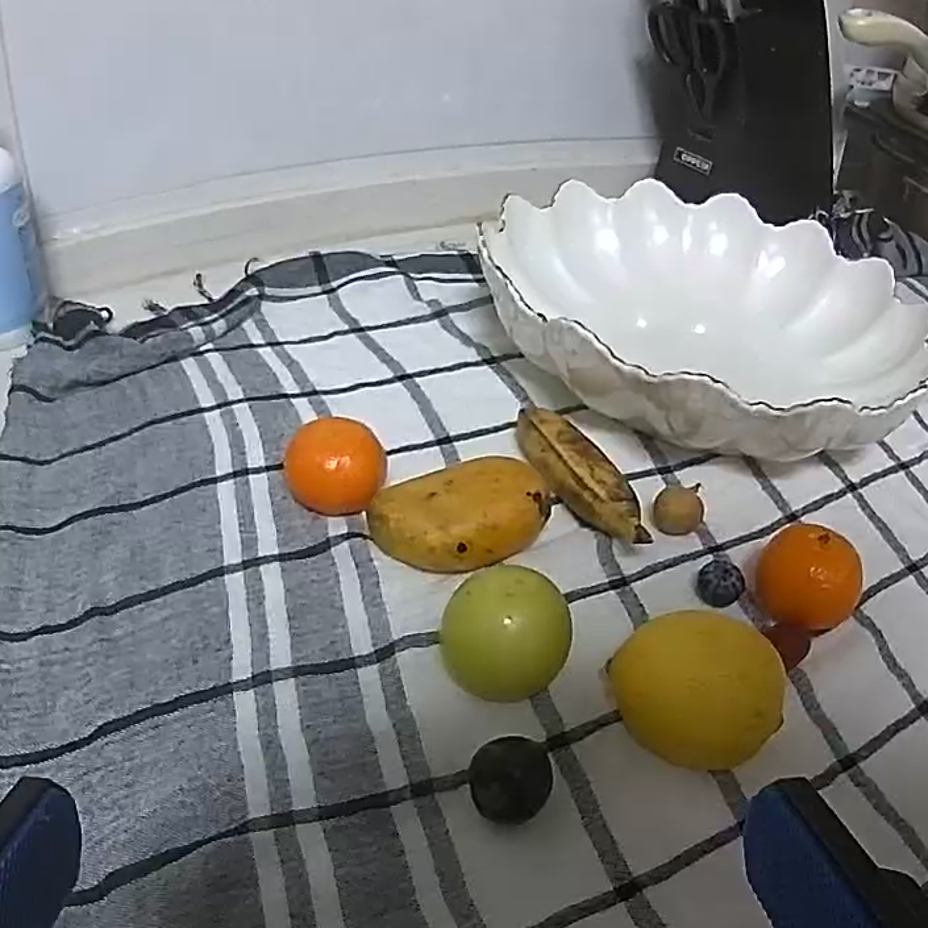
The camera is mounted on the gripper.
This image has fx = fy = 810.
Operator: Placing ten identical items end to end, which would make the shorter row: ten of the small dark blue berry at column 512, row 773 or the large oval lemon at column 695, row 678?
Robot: the small dark blue berry
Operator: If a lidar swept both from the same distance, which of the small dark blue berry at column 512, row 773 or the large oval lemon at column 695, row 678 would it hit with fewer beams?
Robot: the small dark blue berry
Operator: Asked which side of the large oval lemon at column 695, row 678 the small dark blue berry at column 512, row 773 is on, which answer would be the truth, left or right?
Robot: left
